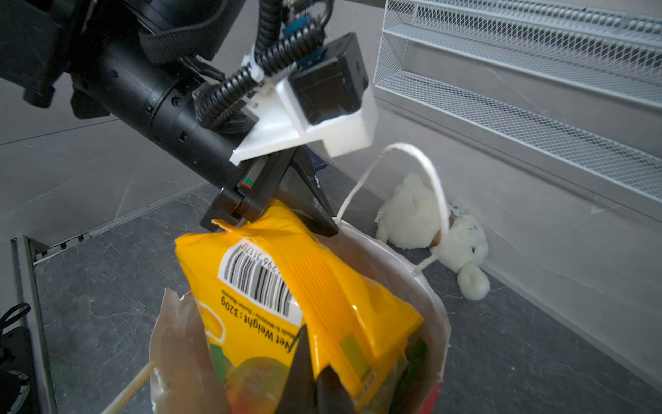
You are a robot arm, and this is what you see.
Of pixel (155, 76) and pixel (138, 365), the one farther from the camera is pixel (138, 365).
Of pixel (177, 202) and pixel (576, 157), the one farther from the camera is pixel (177, 202).
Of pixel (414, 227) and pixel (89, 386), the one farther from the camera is pixel (414, 227).
